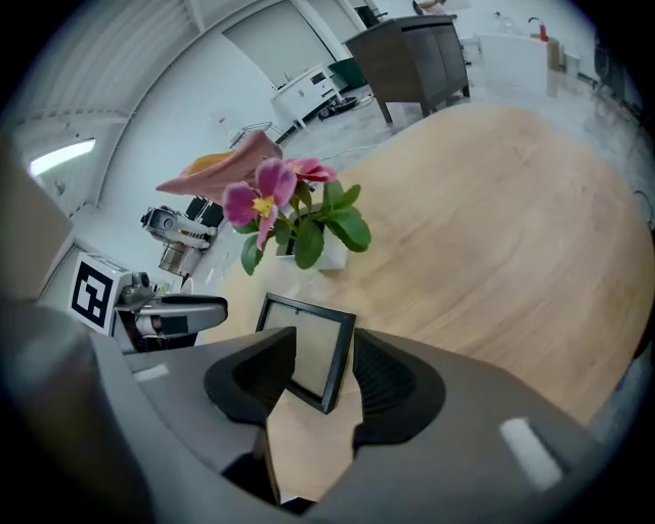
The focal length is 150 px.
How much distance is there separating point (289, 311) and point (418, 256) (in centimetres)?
18.2

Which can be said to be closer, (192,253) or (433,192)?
(433,192)

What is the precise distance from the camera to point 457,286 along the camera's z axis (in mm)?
124

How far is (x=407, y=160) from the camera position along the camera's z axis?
8.46 inches

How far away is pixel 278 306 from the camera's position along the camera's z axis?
0.741 feet

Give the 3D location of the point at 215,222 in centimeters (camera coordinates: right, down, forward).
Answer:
(-214.5, -67.3, 259.1)

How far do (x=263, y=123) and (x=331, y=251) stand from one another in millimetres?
3583

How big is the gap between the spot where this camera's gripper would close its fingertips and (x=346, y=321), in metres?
0.062

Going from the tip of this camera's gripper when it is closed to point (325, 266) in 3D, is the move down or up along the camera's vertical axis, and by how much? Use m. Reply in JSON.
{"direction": "up", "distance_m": 0.040}

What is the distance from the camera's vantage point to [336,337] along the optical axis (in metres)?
0.162

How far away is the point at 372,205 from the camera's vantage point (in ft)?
0.719

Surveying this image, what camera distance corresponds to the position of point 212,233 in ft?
7.993

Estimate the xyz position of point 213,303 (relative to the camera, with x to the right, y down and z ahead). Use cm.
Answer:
(-14.0, 5.8, 16.4)

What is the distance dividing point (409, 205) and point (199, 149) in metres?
3.730

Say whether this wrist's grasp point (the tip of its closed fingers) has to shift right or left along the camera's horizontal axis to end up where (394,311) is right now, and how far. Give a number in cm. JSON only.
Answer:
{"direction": "right", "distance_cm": 7.9}

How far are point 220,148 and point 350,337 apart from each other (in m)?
3.688

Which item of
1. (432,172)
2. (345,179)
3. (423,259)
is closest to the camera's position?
(423,259)

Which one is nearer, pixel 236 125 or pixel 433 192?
pixel 433 192

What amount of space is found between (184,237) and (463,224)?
3153mm

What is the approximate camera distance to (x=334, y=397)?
0.434 ft

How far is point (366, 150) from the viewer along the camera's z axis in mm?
1036

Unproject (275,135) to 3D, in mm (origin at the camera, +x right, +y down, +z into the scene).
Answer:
(-1030, -2497, 2608)

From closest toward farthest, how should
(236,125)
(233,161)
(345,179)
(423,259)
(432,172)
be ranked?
(423,259) → (432,172) → (345,179) → (233,161) → (236,125)

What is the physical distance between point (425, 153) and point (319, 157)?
4.858 feet

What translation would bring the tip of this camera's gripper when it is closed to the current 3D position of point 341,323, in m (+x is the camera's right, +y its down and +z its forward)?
(0.024, 0.020, 0.054)

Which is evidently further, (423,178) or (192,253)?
(192,253)

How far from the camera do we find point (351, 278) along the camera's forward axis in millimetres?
191
